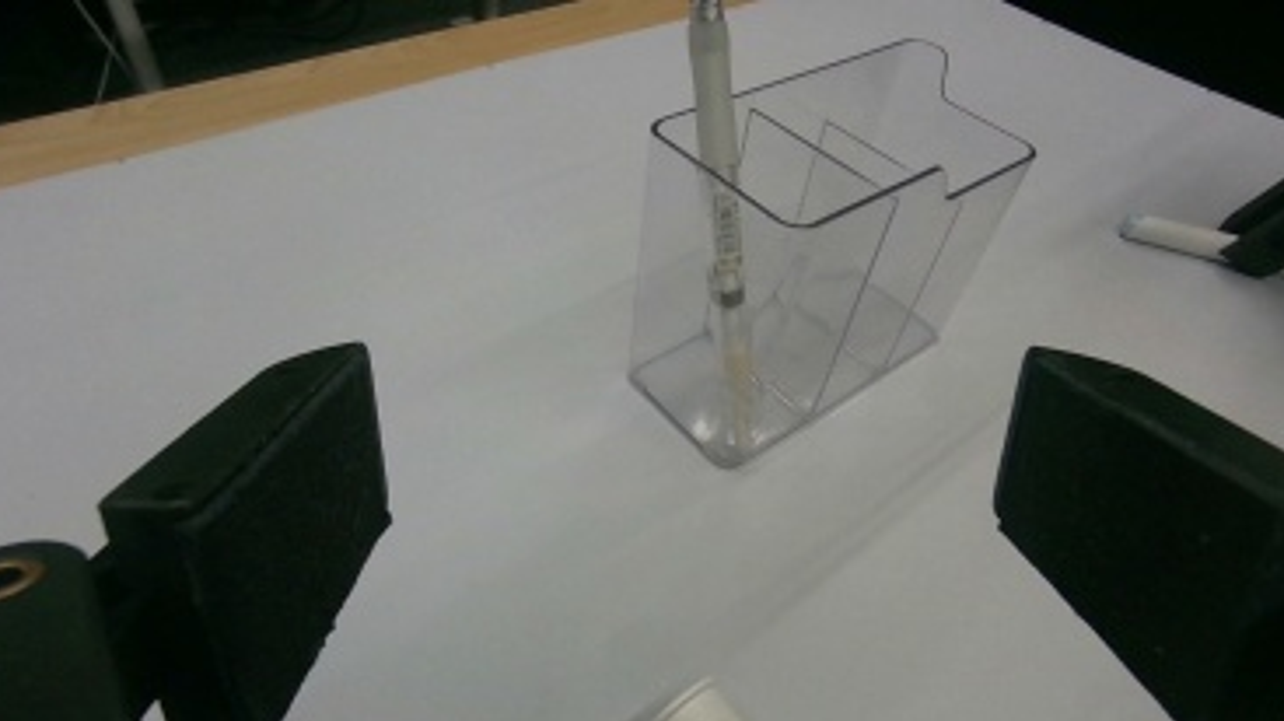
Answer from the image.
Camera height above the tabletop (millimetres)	211
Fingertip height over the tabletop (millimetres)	133
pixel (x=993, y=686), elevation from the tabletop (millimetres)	0
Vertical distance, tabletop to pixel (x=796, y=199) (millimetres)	78
